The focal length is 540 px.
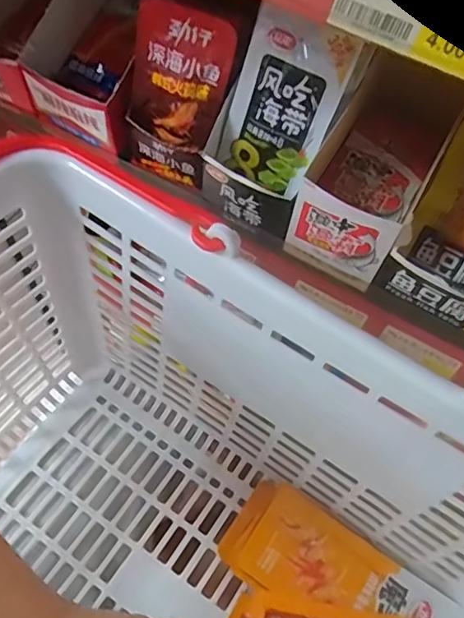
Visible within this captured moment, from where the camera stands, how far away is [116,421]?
0.463 m

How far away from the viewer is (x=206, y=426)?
0.451m

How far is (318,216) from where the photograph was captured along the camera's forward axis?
36.8 centimetres

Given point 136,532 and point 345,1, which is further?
point 136,532

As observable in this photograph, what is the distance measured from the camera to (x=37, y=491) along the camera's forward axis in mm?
427

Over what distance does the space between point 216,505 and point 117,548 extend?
0.083 metres

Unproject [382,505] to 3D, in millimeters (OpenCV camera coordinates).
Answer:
(104, 137, 375)

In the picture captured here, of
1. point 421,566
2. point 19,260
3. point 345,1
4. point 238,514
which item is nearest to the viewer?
point 345,1

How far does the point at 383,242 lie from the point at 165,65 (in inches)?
7.66

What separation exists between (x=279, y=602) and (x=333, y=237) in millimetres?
257

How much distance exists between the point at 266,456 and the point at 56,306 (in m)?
0.201

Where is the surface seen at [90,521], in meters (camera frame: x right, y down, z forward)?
(-0.111, 0.167, 0.420)

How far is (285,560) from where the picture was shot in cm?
38.9

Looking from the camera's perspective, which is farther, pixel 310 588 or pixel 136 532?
pixel 136 532

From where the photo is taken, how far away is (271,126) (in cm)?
37.7

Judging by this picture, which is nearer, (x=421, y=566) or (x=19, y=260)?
(x=19, y=260)

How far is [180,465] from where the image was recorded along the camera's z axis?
44.9 cm

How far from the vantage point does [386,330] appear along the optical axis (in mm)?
416

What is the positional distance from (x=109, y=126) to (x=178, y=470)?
0.280m

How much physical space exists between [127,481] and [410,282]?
26.9cm

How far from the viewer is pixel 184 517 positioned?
0.429m

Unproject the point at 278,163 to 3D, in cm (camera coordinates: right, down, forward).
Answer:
(3.3, -10.4, 38.9)

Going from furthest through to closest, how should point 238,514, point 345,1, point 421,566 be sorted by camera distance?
point 238,514 > point 421,566 > point 345,1
